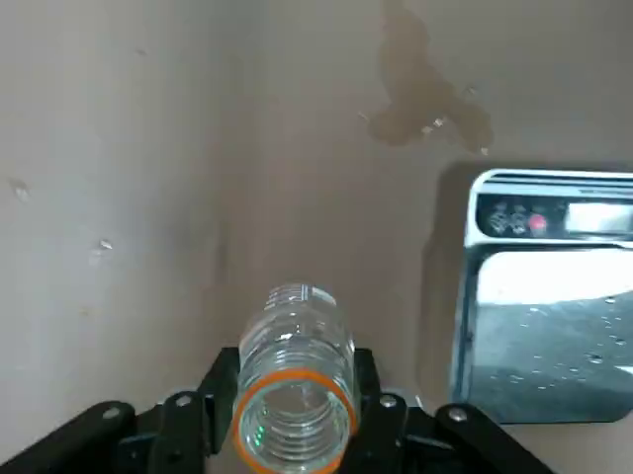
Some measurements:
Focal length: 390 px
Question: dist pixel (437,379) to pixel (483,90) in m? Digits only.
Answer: 0.237

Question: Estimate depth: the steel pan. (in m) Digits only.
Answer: Not in this picture

